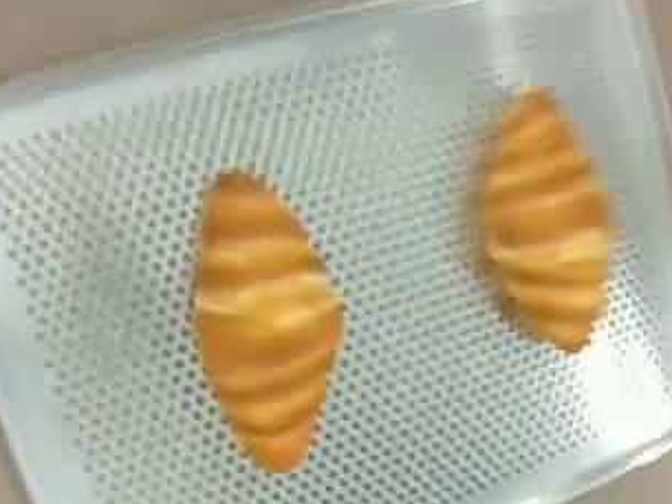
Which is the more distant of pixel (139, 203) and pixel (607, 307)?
I think pixel (607, 307).
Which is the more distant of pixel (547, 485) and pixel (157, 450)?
I think pixel (547, 485).
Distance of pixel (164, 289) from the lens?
38.6cm, roughly.
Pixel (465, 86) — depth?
I'd say 43.3cm.
